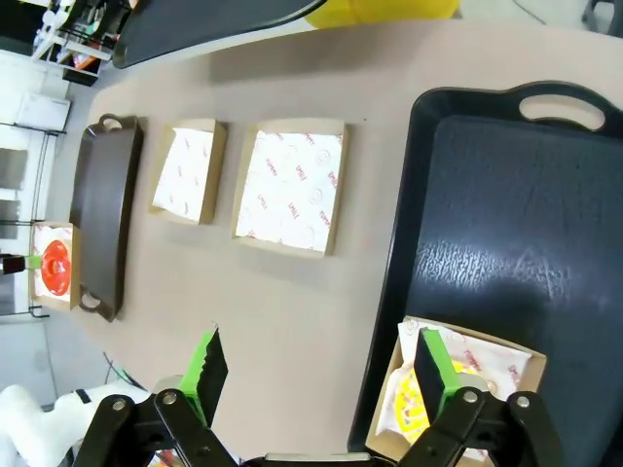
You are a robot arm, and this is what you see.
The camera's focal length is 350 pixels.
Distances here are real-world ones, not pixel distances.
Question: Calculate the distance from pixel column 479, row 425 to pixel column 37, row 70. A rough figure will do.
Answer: Around 4321 millimeters.

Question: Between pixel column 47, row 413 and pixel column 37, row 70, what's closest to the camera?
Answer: Pixel column 47, row 413.

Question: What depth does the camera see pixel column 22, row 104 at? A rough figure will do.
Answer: Around 2537 millimeters.

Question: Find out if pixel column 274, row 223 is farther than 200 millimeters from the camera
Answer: Yes.

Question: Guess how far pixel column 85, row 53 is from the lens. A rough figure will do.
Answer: Around 2099 millimeters.

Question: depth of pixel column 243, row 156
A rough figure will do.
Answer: Around 424 millimeters.

